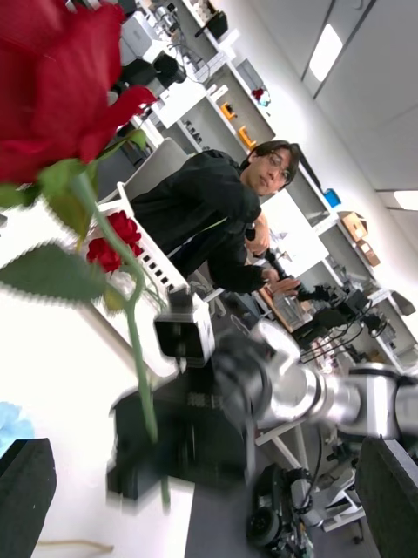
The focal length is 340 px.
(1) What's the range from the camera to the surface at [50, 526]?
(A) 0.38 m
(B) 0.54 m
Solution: A
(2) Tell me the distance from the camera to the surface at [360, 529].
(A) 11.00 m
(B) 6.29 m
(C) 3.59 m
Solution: C
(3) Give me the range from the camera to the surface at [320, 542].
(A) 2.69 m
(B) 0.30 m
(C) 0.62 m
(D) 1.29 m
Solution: A
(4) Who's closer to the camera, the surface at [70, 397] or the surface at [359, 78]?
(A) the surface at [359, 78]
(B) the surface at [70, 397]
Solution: B
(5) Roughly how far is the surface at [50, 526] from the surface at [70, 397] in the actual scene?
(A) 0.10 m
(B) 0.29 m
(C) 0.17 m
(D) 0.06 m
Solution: C
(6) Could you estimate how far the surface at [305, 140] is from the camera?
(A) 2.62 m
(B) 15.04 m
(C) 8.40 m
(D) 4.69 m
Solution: D
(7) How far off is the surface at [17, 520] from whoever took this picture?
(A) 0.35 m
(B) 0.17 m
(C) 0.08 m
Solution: C
